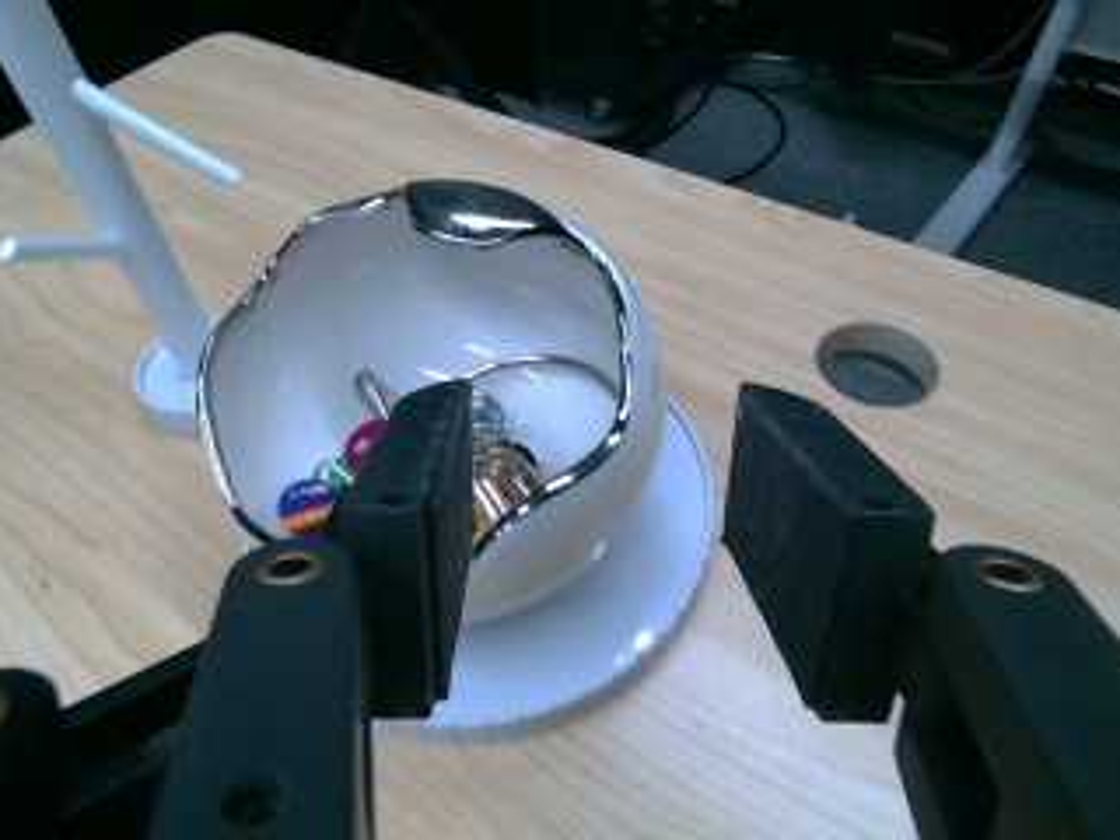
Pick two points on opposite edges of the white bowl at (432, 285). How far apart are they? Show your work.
True size ≈ 13.6 cm
Opposite edges: (232, 308), (650, 469)
Apparent size = sqrt((650 - 232)^2 + (469 - 308)^2) = 448 px
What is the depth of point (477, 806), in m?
0.221
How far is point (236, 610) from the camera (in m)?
0.064
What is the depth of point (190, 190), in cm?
44.7
